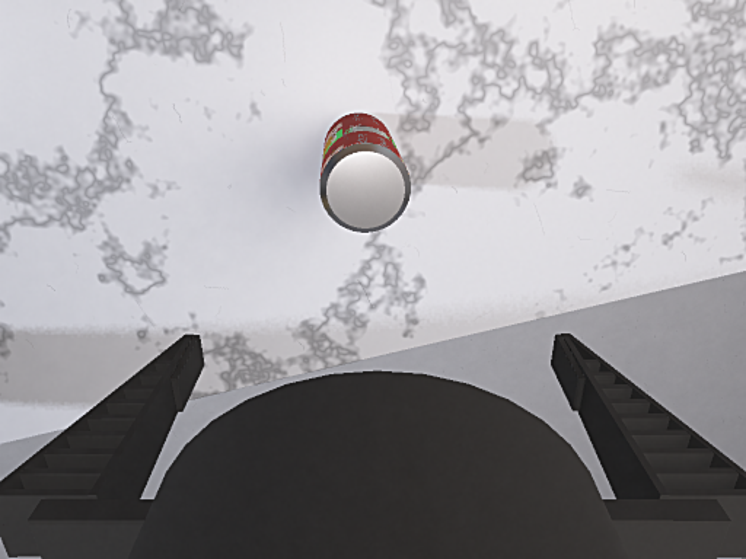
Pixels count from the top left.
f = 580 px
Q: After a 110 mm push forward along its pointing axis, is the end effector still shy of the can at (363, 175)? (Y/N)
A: Y
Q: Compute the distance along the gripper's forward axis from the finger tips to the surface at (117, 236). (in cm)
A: About 29.2 cm, forward only.
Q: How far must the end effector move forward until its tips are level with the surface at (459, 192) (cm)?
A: Close to 31.1 cm.
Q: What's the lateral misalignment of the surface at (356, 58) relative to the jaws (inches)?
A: Roughly 0.6 in left.
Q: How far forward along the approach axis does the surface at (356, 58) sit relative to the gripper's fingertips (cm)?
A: Approx. 31.0 cm.
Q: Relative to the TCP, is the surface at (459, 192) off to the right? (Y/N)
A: Y
